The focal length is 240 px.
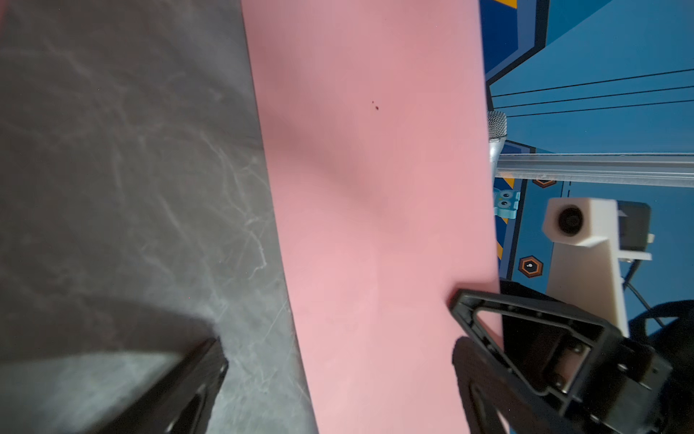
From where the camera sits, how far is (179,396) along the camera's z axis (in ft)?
0.230

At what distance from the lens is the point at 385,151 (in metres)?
0.138

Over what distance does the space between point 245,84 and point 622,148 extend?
68.2 centimetres

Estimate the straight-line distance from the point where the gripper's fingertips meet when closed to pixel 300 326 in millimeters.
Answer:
45

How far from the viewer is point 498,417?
80 mm

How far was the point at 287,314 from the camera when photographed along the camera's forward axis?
0.413 ft

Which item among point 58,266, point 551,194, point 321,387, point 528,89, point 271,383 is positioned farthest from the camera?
point 551,194

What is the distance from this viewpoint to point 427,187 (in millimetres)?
148

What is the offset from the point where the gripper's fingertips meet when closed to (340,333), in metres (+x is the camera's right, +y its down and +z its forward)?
(0.000, 0.020, 0.055)

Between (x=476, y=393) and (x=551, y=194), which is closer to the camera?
(x=476, y=393)

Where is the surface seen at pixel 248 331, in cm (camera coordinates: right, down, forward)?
(-4.1, 5.0, 10.9)

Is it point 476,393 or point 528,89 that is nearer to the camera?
point 476,393

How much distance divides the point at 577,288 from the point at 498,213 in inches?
10.56

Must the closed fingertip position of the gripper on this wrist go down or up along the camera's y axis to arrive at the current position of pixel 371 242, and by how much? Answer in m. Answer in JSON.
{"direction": "up", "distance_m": 0.034}

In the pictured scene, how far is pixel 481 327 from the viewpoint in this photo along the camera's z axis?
0.153 metres

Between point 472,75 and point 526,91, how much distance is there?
0.320 metres

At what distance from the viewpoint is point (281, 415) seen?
5.19 inches

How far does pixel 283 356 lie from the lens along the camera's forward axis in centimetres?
12.7

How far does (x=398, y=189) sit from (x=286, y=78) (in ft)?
0.266

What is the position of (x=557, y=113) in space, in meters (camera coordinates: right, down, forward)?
(0.362, -0.154, 0.401)

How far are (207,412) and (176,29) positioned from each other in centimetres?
11.8

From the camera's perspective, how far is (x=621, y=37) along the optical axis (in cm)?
25.8

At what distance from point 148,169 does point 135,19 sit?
3.8 cm

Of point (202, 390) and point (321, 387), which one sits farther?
point (321, 387)

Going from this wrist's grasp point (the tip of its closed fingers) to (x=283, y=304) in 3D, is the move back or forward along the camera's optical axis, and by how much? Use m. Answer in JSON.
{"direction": "forward", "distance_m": 0.028}

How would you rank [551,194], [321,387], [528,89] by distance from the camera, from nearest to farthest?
[321,387] → [528,89] → [551,194]

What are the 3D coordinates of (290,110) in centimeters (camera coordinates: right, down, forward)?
(-2.2, -4.3, 10.9)
